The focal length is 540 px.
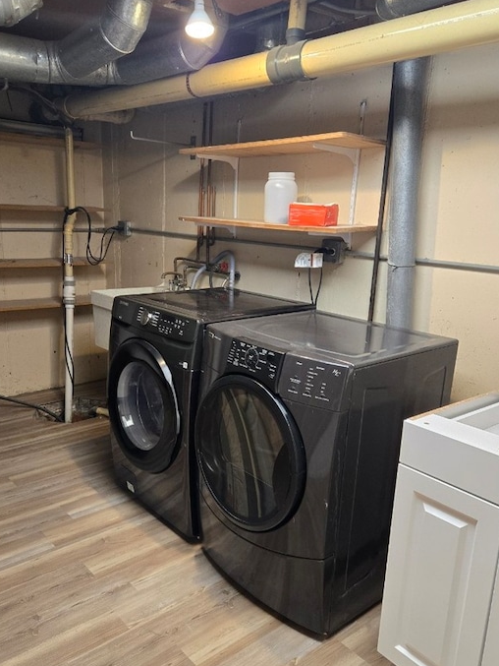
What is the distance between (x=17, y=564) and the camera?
7.05ft

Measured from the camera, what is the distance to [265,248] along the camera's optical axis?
302 centimetres

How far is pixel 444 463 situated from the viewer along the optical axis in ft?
4.69

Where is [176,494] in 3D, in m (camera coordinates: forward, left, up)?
(2.34, 0.32, -0.71)

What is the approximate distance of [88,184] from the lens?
14.0 ft

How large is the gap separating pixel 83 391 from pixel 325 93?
281 cm

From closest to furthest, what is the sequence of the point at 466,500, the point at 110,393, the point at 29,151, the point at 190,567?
the point at 466,500, the point at 190,567, the point at 110,393, the point at 29,151

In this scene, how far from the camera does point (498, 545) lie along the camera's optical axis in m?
1.33

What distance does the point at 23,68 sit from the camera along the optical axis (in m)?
2.61

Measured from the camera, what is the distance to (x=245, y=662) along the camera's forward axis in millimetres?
1722

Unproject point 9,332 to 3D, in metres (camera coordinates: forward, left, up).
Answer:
(3.99, 1.81, 0.01)

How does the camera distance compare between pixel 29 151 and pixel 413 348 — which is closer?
pixel 413 348

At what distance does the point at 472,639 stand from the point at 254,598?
863 millimetres

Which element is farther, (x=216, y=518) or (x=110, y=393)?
(x=110, y=393)

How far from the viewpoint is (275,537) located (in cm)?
185

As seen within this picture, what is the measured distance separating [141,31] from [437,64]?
3.97 feet

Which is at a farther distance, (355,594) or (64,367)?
(64,367)

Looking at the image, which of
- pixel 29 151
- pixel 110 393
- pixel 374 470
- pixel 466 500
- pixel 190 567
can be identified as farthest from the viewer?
pixel 29 151

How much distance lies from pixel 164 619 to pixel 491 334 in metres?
1.63

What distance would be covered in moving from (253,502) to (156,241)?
240cm

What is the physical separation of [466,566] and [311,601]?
0.60 meters

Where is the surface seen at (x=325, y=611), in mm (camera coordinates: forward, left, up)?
(1784, -256, -937)

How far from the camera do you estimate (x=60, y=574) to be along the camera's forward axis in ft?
6.89
